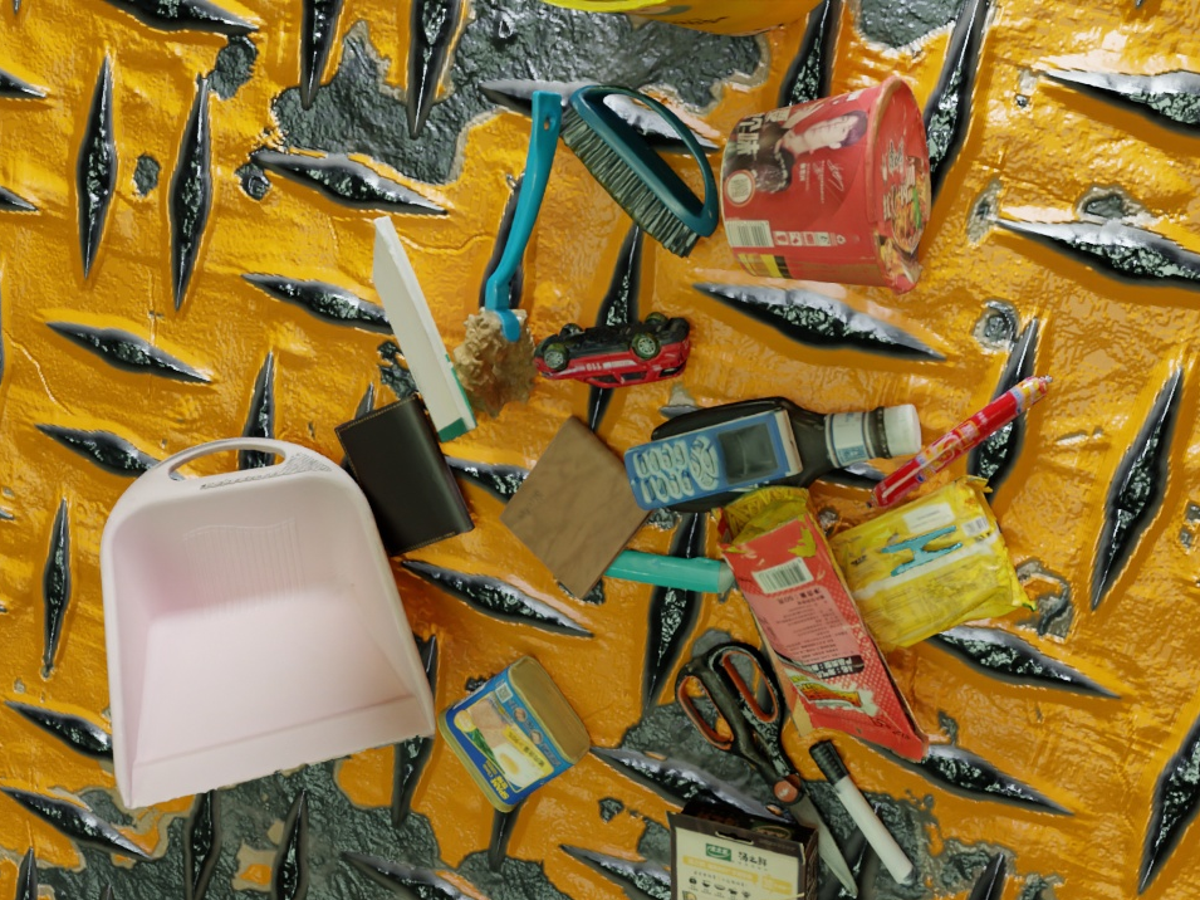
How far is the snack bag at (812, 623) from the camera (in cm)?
83.0
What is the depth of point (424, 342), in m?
0.842
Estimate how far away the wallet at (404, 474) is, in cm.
96.1
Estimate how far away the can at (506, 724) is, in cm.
95.8
